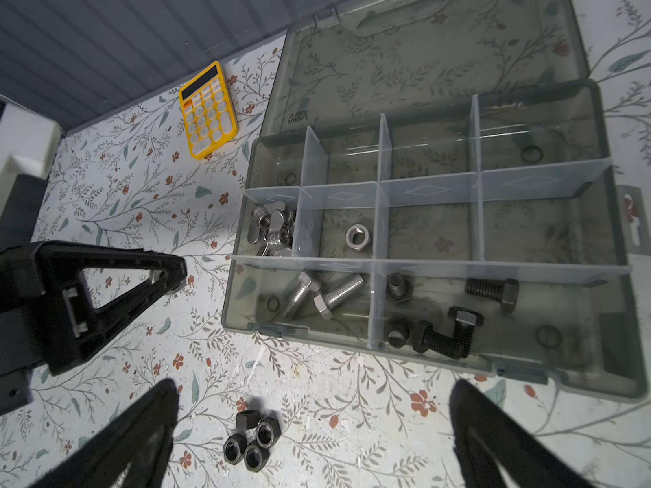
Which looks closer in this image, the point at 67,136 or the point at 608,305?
the point at 608,305

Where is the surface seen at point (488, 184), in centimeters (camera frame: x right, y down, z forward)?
(12.6, -4.3, 21.6)

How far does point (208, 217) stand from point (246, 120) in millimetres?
143

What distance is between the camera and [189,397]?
31.3 cm

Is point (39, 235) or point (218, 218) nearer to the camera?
point (218, 218)

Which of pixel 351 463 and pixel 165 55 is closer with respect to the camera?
pixel 351 463

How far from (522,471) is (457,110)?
23.9cm

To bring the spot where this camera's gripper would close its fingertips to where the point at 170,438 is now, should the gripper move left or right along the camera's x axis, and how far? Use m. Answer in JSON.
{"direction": "left", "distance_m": 0.043}

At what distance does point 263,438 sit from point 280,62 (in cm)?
41.4

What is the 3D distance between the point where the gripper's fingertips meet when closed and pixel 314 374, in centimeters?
18.7

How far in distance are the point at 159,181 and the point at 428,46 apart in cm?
42.0

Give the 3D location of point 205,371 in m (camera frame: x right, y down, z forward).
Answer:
(-0.139, 0.137, 0.314)

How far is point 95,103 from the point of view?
22.80 inches

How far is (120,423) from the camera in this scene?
0.066 m

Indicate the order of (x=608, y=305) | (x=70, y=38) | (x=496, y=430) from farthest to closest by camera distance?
1. (x=70, y=38)
2. (x=608, y=305)
3. (x=496, y=430)

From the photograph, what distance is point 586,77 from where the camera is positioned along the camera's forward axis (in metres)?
0.211

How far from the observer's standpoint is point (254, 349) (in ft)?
0.978

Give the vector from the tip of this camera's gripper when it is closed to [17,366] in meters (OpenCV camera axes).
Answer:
(-0.138, 0.005, 0.027)

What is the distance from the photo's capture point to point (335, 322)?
0.272 m

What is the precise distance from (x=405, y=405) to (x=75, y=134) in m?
0.800

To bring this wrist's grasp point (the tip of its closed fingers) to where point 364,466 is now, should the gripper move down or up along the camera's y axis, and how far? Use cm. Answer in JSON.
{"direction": "down", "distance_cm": 12.6}

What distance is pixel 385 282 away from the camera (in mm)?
247

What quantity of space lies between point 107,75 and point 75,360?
59.4 cm

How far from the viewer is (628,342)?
0.166 metres

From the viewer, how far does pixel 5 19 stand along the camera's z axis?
1.344ft

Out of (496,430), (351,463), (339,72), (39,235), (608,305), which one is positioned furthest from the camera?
(39,235)

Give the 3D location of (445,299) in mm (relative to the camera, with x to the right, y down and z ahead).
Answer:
(102, 44, 241)
